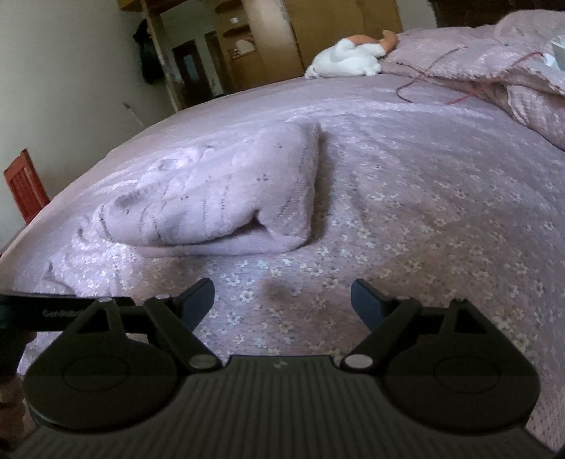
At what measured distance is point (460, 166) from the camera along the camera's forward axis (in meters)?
0.236

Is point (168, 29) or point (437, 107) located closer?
point (437, 107)

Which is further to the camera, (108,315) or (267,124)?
(267,124)

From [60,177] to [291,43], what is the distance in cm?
253.1

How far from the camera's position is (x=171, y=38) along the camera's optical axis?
2.885 metres

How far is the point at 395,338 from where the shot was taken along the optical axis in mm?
64

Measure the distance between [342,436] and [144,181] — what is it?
0.340 meters

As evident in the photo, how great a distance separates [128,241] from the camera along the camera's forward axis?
232 millimetres

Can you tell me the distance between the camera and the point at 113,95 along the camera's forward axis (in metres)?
2.080

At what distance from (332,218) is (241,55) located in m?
3.087

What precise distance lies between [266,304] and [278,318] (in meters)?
0.018

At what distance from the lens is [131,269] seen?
0.853 feet

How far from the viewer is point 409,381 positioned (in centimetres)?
4.5

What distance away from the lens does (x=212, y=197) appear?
207mm

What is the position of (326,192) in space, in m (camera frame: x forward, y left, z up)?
(0.263, -0.045, 0.029)

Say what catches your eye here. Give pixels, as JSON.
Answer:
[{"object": "thin red cord", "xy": [462, 98]}, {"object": "rumpled pink quilt", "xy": [494, 60]}, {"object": "red wooden chair", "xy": [25, 187]}]

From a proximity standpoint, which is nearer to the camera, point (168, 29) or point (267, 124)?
point (267, 124)

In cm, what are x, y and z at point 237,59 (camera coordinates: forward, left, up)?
(266.7, 52.1, 190.6)
